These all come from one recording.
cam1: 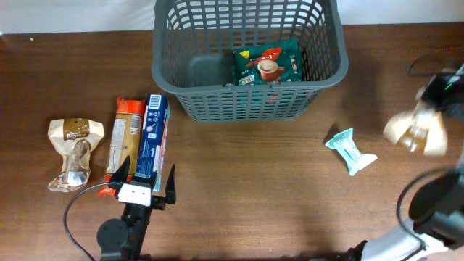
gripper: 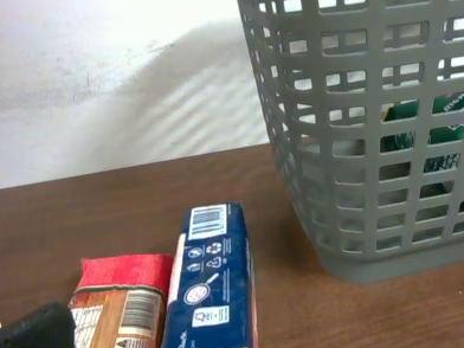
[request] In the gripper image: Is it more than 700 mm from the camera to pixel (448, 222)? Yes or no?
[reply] no
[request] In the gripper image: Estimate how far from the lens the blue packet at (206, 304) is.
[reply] Maybe 242 mm.
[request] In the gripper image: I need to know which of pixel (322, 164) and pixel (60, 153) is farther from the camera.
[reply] Pixel (60, 153) is further away.
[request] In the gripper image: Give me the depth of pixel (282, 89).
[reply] Approximately 244 mm.
